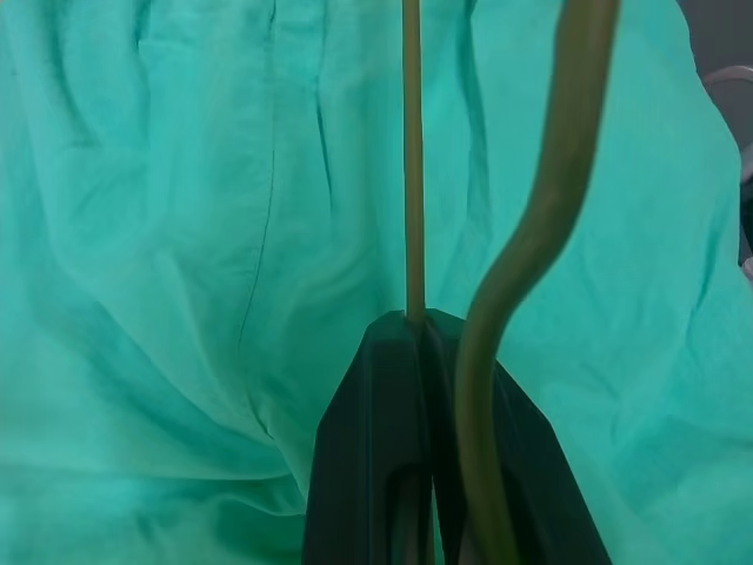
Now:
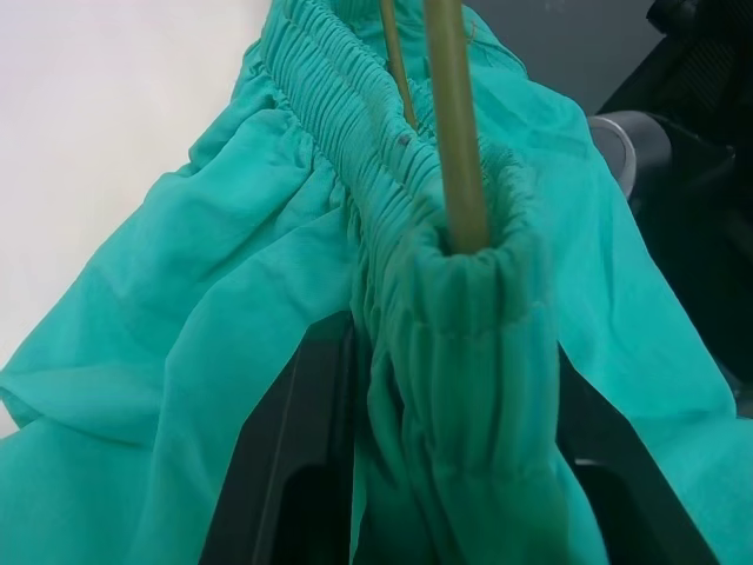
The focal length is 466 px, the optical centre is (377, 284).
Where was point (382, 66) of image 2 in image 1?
out of view
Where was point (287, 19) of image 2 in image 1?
out of view
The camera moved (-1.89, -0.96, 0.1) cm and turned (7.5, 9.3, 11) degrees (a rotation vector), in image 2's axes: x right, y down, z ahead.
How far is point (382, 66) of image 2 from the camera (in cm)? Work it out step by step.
Same point in image 1: out of view, so can't triangulate
Depth by eye ~ 10.5 cm
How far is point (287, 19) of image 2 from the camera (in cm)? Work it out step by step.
Same point in image 1: out of view, so can't triangulate
Depth by eye ~ 12.9 cm
